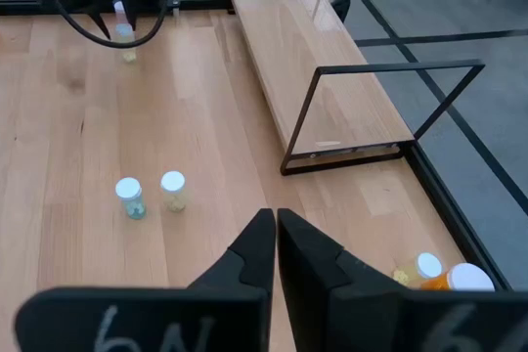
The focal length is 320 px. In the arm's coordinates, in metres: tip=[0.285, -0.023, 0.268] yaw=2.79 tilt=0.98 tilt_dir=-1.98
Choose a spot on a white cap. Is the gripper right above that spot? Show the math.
White cap: pixel (127, 186)
Going straight down, the gripper lands at: (227, 340)
Error right in the picture ≈ -0.121 m
Error up in the picture ≈ 0.143 m
Picture right, in the arm's axes = (cos(yaw), sin(yaw)) = (cos(2.79), sin(2.79)) = (-0.939, 0.344)
Picture up, in the arm's axes = (-sin(yaw), cos(yaw)) = (-0.344, -0.939)
Move = error right × picture right + error up × picture up = -0.121 × (-0.939, 0.344) + 0.143 × (-0.344, -0.939) = (0.064, -0.176) m
Target = tip + move = (0.285, -0.023) + (0.064, -0.176) = (0.349, -0.199) m
Length of the move = √(0.064² + (-0.176)²) = 0.187 m
Lined up (within 0.02 m)? 0.187 ≥ 0.02, so no
